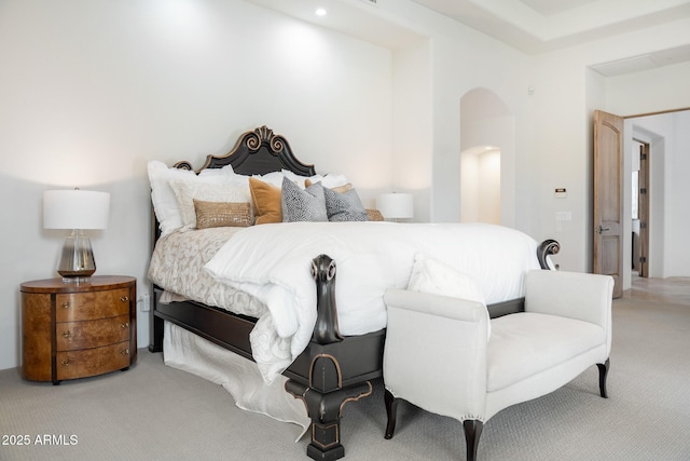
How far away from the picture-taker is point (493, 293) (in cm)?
274

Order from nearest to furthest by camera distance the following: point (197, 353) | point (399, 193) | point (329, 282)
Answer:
point (329, 282) → point (197, 353) → point (399, 193)

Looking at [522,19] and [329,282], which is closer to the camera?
[329,282]

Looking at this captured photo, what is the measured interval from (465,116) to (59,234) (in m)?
5.00

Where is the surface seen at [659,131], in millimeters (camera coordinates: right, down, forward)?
(5046, -1593, 7984)

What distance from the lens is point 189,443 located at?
82.0 inches

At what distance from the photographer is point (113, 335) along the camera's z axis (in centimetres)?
300

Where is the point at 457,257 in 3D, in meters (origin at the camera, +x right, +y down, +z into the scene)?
(0.57, 0.14, 2.53)

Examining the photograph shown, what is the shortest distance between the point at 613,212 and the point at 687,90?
1.56 m

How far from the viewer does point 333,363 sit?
76.2 inches

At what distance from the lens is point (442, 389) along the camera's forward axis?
186 cm

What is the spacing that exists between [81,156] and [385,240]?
2339 millimetres

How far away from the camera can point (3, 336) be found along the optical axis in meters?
3.09

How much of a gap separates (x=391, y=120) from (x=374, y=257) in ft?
11.7

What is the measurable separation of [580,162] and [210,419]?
527 cm

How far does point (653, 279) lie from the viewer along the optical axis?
7.99 metres

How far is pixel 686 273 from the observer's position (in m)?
8.30

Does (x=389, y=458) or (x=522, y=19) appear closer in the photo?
(x=389, y=458)

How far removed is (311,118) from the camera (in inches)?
185

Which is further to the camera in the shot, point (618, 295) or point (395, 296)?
point (618, 295)

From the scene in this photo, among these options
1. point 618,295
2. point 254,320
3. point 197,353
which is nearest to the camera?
point 254,320

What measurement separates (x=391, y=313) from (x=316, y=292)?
0.36 meters

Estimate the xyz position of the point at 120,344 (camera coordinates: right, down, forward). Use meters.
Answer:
(-1.37, 0.70, 3.03)
